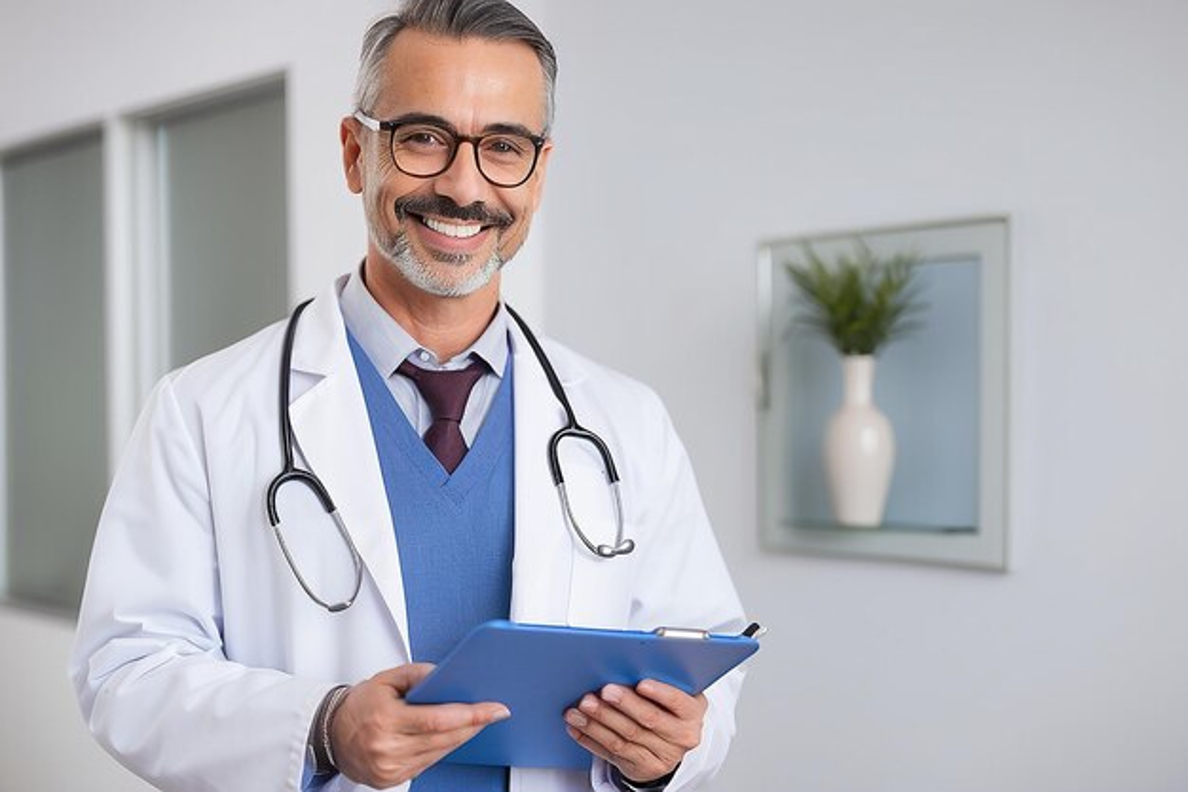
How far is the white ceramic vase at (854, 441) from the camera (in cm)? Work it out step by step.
Edge pixels: (858, 354), (858, 527)
True size ≈ 31.4 cm
Size in pixels = 527 − 354 = 173 px
Focal length ≈ 1260 px
Distance from the camera = focal length × true size ÷ size in pixels = 1260 × 31.4 ÷ 173 = 228.7 cm
